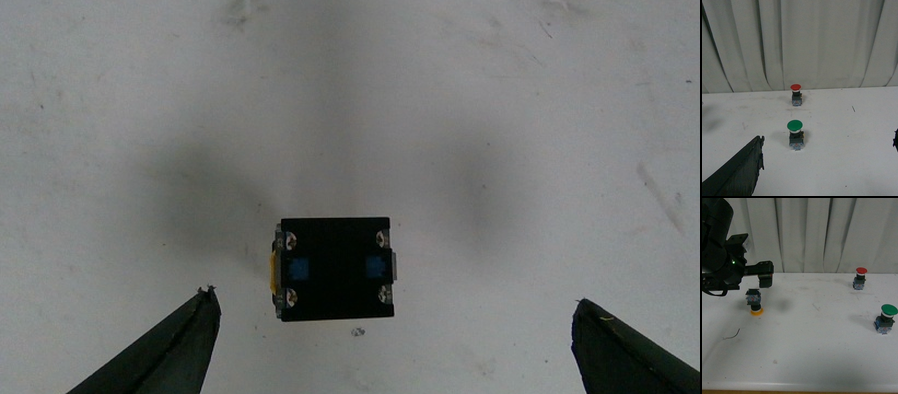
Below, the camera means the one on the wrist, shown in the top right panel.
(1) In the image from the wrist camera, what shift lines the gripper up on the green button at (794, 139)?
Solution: 4.5 centimetres left, 22.0 centimetres down
